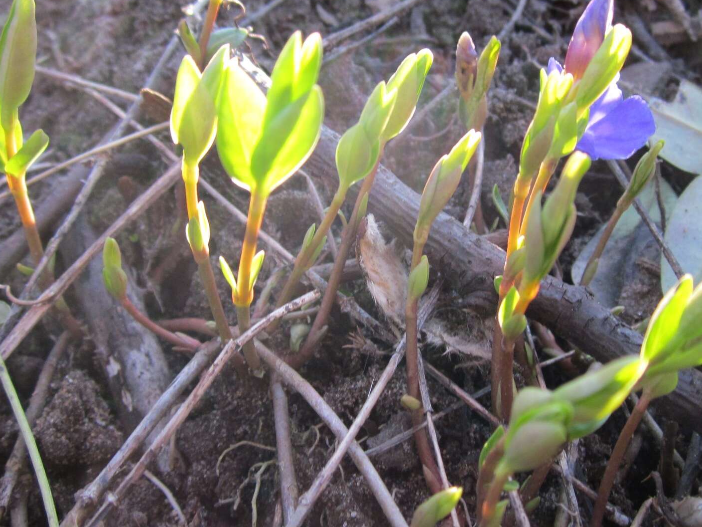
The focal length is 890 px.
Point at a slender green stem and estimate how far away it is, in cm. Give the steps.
Pixel: (416, 390)
Edge pixels: (414, 244), (432, 491)
Apparent size = √((432 − 414)² + (491 − 244)²) = 248 px
Real size ≈ 5.0 cm
Distance = focal length × real size ÷ apparent size = 890 × 5.0 ÷ 248 = 17.9 cm
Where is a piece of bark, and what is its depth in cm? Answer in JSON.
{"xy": [588, 326], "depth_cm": 18.6}
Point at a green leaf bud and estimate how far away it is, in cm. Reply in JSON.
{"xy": [16, 58], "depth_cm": 17.7}
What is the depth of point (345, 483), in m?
0.183
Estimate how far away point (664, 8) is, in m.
0.298
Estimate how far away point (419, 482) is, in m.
0.185
